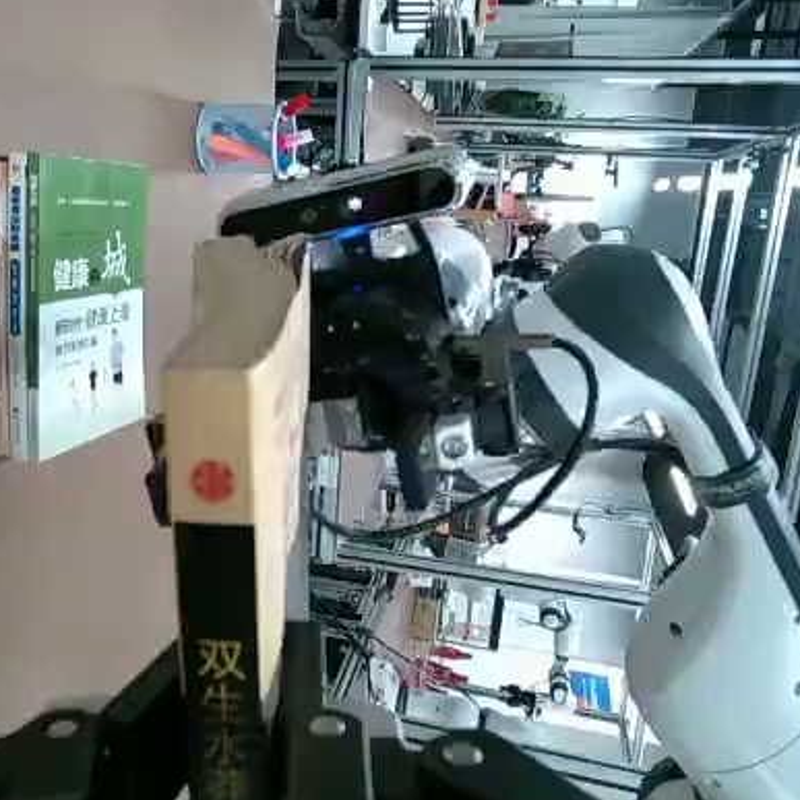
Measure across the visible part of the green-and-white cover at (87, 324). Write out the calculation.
Physical span ≈ 23.5 cm
Edge pixels: (87, 160), (87, 441)
Apparent span = 441 - 160 = 281 px
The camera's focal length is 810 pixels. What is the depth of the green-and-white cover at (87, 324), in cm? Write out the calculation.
Depth = focal length · physical span / apparent span = 810 · 23.5 / 281 = 67.7 cm
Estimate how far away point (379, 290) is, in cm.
36.1
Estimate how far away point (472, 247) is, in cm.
39.9
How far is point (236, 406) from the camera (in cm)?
8.9
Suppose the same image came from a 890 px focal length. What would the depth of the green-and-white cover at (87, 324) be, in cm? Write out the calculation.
Depth = focal length · physical span / apparent span = 890 · 23.5 / 281 = 74.4 cm
